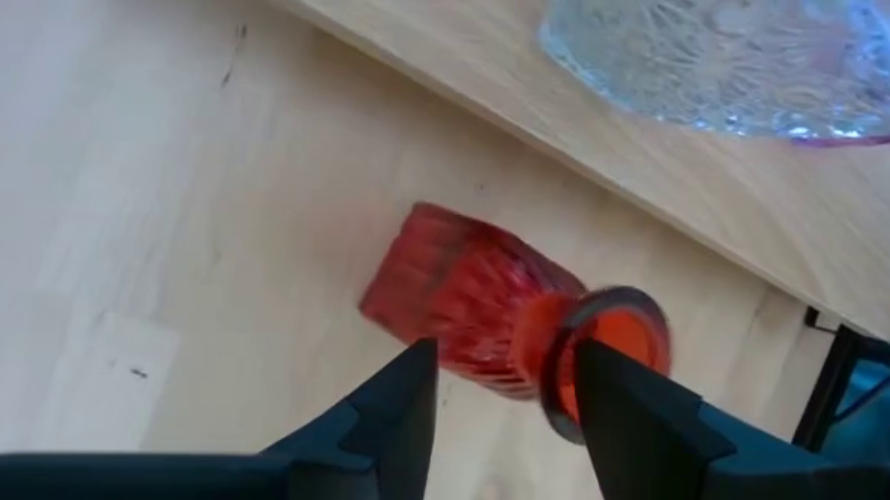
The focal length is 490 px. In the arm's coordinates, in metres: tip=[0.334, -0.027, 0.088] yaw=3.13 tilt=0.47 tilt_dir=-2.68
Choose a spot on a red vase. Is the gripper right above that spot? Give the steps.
Red vase: at (466, 289)
Going straight down, the gripper lands at: (481, 344)
Gap right in the picture ≈ 0.003 m
Gap up in the picture ≈ 0.011 m
Picture right, in the arm's axes = (cos(yaw), sin(yaw)) = (cos(3.13), sin(3.13)) = (-1.000, 0.012)
Picture up, in the arm's axes = (-sin(yaw), cos(yaw)) = (-0.012, -1.000)
Move = gap right × picture right + gap up × picture up = 0.003 × (-1.000, 0.012) + 0.011 × (-0.012, -1.000) = (-0.003, -0.011) m
New position = tip + move = (0.334, -0.027) + (-0.003, -0.011) = (0.331, -0.038) m
Distance to move = √((-0.003)² + (-0.011)²) = 0.011 m
Lined up (within 0.02 m)? 0.011 < 0.02, so yes
